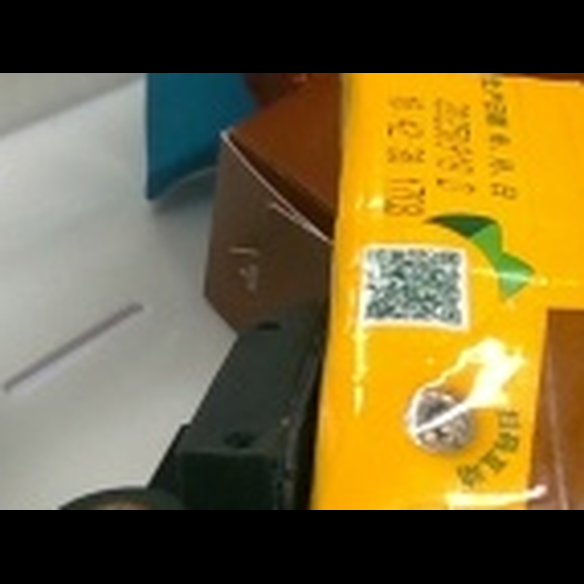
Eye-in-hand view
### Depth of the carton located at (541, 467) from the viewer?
7.4 centimetres

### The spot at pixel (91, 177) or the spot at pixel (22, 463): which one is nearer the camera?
the spot at pixel (22, 463)

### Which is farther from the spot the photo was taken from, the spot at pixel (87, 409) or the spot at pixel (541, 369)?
the spot at pixel (87, 409)

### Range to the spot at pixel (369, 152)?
10.1 centimetres

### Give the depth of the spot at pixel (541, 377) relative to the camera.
8.1 centimetres

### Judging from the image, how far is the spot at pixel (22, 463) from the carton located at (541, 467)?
13.5 centimetres

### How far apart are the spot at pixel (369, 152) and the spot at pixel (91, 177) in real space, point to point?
14.6 centimetres

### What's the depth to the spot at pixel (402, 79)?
11.4 centimetres

